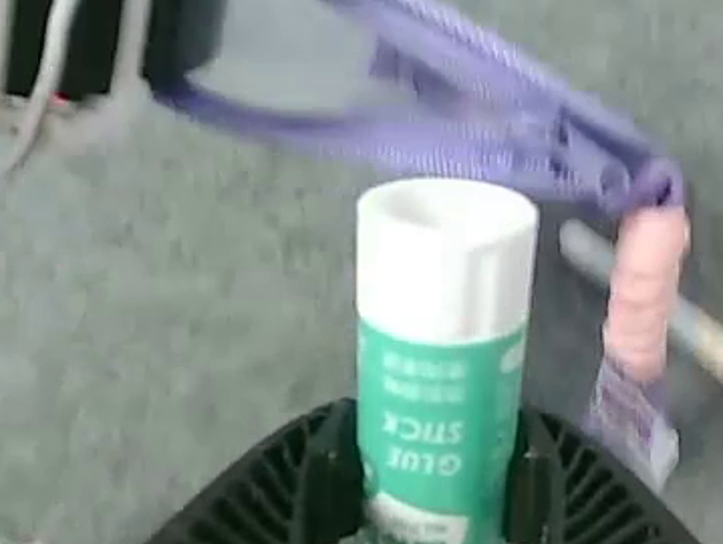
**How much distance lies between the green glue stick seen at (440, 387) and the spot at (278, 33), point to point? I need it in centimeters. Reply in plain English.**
The distance from the green glue stick seen at (440, 387) to the spot at (278, 33) is 35 centimeters.

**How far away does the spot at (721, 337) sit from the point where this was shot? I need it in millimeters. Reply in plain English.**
Relative to the camera, the spot at (721, 337) sits at a depth of 328 millimeters.

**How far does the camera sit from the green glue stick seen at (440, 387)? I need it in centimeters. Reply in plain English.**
In this image, the depth of the green glue stick seen at (440, 387) is roughly 11 centimeters.

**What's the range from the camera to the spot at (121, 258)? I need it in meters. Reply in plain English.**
The camera is separated from the spot at (121, 258) by 0.40 meters.

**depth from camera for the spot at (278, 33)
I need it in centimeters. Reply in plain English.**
Along the camera's viewing axis, the spot at (278, 33) is 44 centimeters out.

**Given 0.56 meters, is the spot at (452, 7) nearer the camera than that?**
yep

